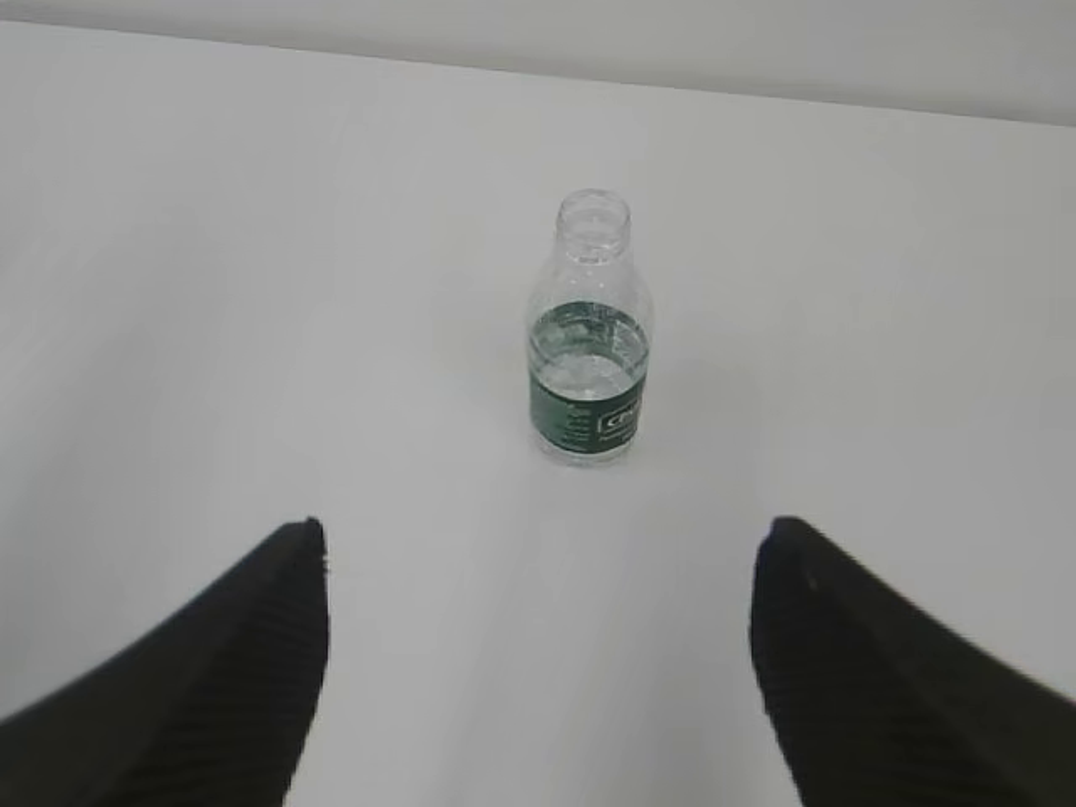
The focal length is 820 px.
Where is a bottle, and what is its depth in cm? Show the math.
Location: (589, 337)
Endpoints: (528, 324), (651, 324)
Apparent size = 651 - 528 = 123 px
Physical size ≈ 5.6 cm
Depth = focal length * physical size / apparent size = 820 * 5.6 / 123 = 37.3 cm
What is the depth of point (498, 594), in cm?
41.9
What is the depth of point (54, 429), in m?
0.475
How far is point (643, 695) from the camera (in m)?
0.391
